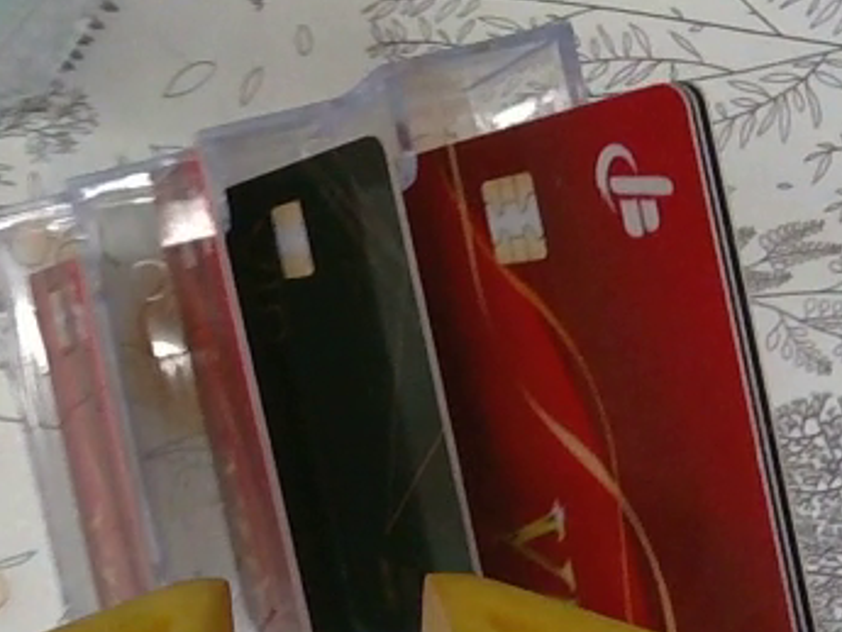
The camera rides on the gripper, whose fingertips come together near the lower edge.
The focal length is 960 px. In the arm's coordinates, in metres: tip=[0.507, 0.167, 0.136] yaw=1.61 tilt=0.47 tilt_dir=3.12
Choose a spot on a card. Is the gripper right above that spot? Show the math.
Card: pixel (318, 233)
Spot straight below the gripper: (315, 502)
Error right in the image: about 0.001 m
Error up in the image: about 0.041 m
Image right, in the arm's axes = (cos(yaw), sin(yaw)) = (cos(1.61), sin(1.61)) = (-0.039, 0.999)
Image up, in the arm's axes = (-sin(yaw), cos(yaw)) = (-0.999, -0.039)
Move = error right * image right + error up * image up = 0.001 * (-0.039, 0.999) + 0.041 * (-0.999, -0.039) = (-0.041, -0.001) m
Target = tip + move = (0.507, 0.167) + (-0.041, -0.001) = (0.466, 0.166) m
Distance to move = sqrt((-0.041)^2 + (-0.001)^2) = 0.041 m
Lined up (within 0.02 m)? 0.041 >= 0.02, so no
